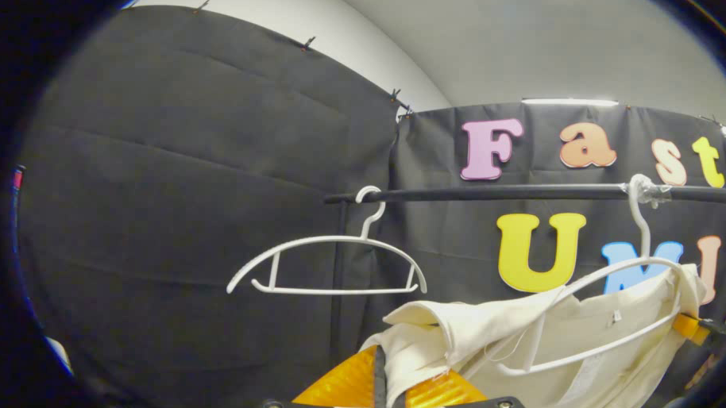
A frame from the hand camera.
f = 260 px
### How far away from the viewer does point x=269, y=319 sit?
(A) 157.0 cm
(B) 73.5 cm
(C) 107.5 cm
(B) 73.5 cm

### I want to know how far point x=191, y=191 is from the camera.
(A) 61.9 cm
(B) 97.2 cm
(A) 61.9 cm

### Estimate the camera's range to point x=210, y=89.
(A) 135.6 cm
(B) 66.9 cm
(B) 66.9 cm

### Work out how far point x=425, y=194 is from the camera's viewpoint.
(A) 34.1 cm
(B) 23.4 cm
(C) 72.3 cm
(D) 49.6 cm
(A) 34.1 cm

### depth of point x=494, y=65
(A) 105.8 cm
(B) 191.3 cm
(B) 191.3 cm

### How far is it from point x=191, y=191 over to point x=269, y=319?
(A) 52.8 cm
(B) 74.0 cm
(C) 145.4 cm
(D) 103.7 cm
(A) 52.8 cm

